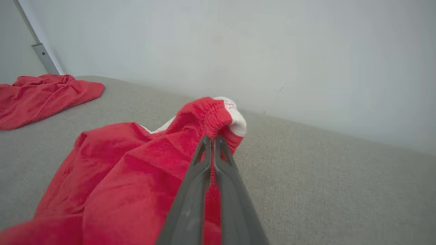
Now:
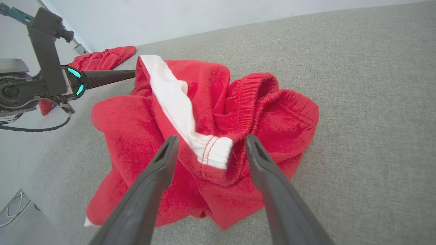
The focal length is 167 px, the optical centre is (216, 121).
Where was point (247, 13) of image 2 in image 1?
[234, 87]
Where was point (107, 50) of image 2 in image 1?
[66, 78]
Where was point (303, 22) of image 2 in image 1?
[291, 142]
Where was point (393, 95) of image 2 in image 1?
out of view
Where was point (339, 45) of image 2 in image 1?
[327, 201]
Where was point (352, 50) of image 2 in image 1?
[340, 215]
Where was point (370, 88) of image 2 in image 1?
out of view
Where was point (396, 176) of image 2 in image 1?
out of view
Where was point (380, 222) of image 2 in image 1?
out of view
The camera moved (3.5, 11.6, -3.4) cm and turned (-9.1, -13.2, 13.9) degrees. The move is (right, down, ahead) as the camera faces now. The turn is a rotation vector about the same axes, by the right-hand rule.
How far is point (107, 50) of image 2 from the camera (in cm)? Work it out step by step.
In image 1: (66, 78)
Lens distortion: too large to triangulate
Depth ≈ 45.0 cm
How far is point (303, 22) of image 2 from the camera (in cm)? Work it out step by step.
In image 1: (291, 142)
Lens distortion: small
With the camera's turn undone = (291, 142) rotated by (9.1, 13.2, -13.9) degrees = (344, 90)
Parallax in y = 90 − 22 = 68 px
Pixels from centre = 90 − 121 = -31 px
Depth = (focal length × move down − pixels from centre × move ahead) ÷ parallax = (167 × 11.6 − (-31) × (-3.4)) ÷ 68 = (1937.2 − 105.4) ÷ 68 = 1831.8 ÷ 68 = 26.9 cm
